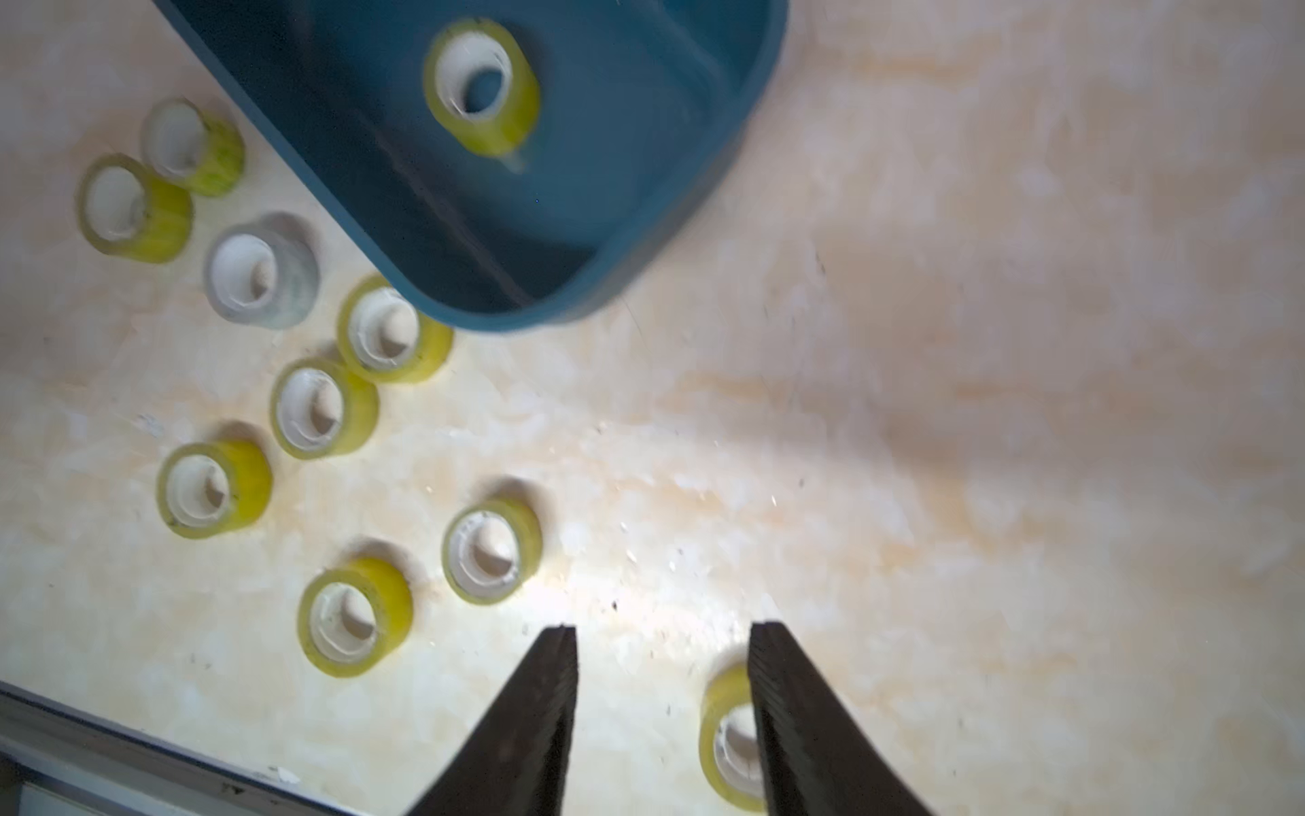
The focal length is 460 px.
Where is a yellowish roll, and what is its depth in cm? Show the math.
Position in the image: (391, 341)
Edges: (343, 306), (432, 373)
Apparent size = sqrt((432 - 343)^2 + (373 - 306)^2) = 111 px
True size: about 5.2 cm
Distance from the camera = focal length * true size / apparent size = 460 * 5.2 / 111 = 21.5 cm
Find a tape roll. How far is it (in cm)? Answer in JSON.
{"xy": [215, 477], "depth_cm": 24.7}
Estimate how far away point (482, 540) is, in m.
0.23
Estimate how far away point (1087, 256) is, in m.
0.20
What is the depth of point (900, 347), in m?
0.20
